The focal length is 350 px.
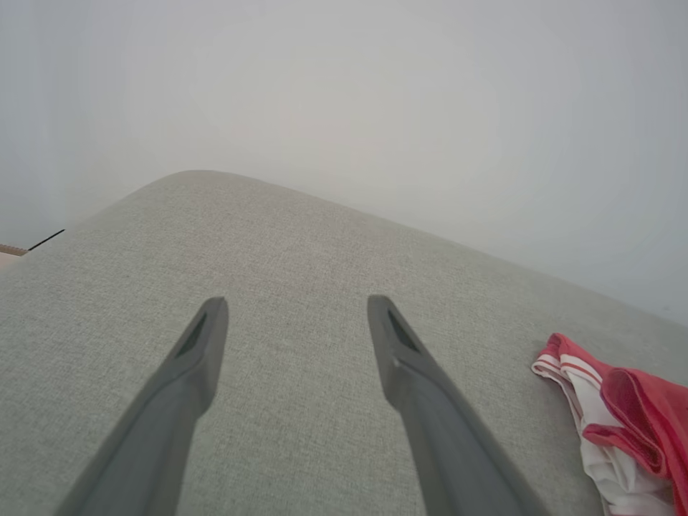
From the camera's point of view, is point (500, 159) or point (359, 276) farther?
point (500, 159)

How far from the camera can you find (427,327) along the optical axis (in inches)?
12.19

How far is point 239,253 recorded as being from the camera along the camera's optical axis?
32.4 centimetres

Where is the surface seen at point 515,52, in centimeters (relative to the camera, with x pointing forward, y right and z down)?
(50.1, 23.7, -28.5)

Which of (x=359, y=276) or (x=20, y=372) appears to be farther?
(x=359, y=276)

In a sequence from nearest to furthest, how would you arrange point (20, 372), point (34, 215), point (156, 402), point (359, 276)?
point (156, 402) < point (20, 372) < point (359, 276) < point (34, 215)

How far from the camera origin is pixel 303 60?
20.72 inches

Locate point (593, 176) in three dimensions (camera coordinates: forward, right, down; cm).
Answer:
(58.8, 39.0, -12.9)

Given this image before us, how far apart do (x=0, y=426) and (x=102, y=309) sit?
90 mm

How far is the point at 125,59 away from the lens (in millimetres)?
547

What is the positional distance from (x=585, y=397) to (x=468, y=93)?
437 millimetres

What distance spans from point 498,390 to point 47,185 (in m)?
0.916

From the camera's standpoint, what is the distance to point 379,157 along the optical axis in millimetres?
596

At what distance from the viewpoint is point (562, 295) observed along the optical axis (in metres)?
0.415

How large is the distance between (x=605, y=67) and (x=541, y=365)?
1.489ft

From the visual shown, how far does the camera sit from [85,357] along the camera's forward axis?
0.203 metres

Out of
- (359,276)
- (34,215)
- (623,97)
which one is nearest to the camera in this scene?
(359,276)

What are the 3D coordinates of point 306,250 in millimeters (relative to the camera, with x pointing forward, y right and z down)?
(357, -39, -8)

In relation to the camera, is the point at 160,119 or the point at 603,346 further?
the point at 160,119

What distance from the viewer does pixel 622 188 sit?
594 millimetres

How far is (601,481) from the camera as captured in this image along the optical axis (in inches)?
9.10

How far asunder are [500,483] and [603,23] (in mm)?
624

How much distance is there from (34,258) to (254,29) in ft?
1.463
